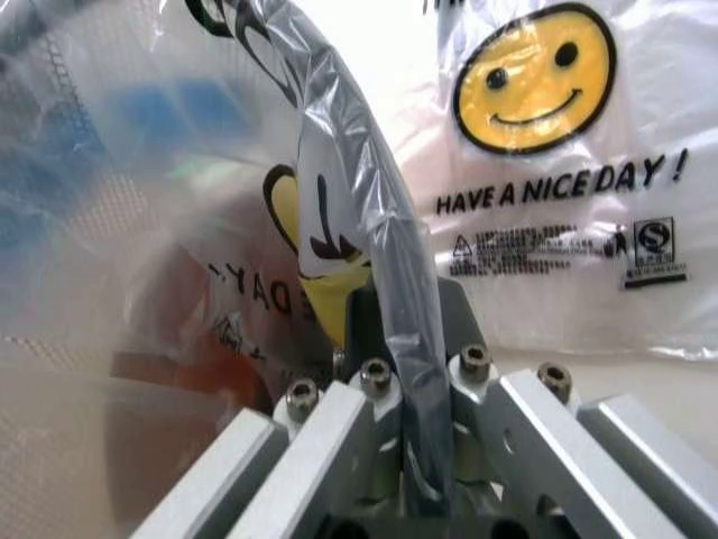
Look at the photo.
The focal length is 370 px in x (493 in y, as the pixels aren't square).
**Please report the distance between the lens and the spot at (502, 347). (in m) Answer in JSON.**
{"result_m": 0.376}

**Please report the distance between the lens and the spot at (599, 88). (in m) Answer in JSON.**
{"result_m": 0.276}

**Please report the distance between the lens and the spot at (578, 182). (in m) Answer in JSON.**
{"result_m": 0.298}

